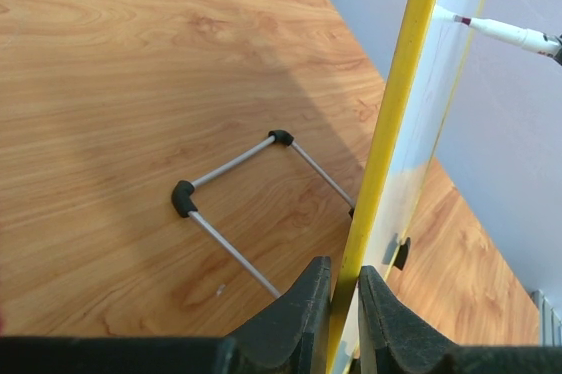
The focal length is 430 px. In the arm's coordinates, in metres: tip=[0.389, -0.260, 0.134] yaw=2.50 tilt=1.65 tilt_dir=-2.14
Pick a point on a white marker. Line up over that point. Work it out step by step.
White marker: pixel (527, 38)
Going straight down, the gripper lands at: (343, 271)
Error right in the image: about 0.042 m
Error up in the image: about 0.125 m
Image right, in the arm's axes = (cos(yaw), sin(yaw)) = (cos(2.50), sin(2.50)) = (-0.801, 0.598)
Image up, in the arm's axes = (-sin(yaw), cos(yaw)) = (-0.598, -0.801)
Move = error right * image right + error up * image up = 0.042 * (-0.801, 0.598) + 0.125 * (-0.598, -0.801) = (-0.108, -0.075) m
Target = tip + move = (0.389, -0.260) + (-0.108, -0.075) = (0.281, -0.335) m
Length of the move = sqrt((-0.108)^2 + (-0.075)^2) = 0.131 m
Lined up to begin with (within 0.02 m)? 0.131 >= 0.02, so no
